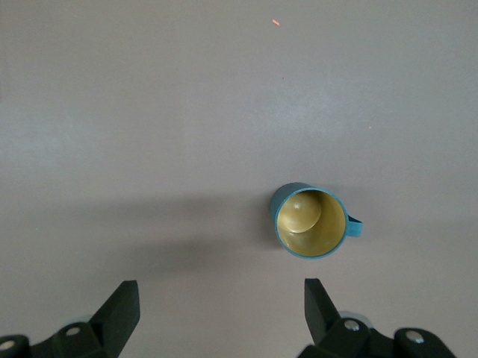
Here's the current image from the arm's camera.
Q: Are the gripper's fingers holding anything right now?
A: No, the gripper's fingers are open and not holding anything.
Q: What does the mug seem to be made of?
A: It seems to be made of glazed ceramic.
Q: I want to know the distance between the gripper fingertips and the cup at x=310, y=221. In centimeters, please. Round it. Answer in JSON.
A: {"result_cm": 27}
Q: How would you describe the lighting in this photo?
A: Dim and soft, with blurry shadows
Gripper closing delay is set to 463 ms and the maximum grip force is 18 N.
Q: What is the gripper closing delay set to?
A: 463 ms
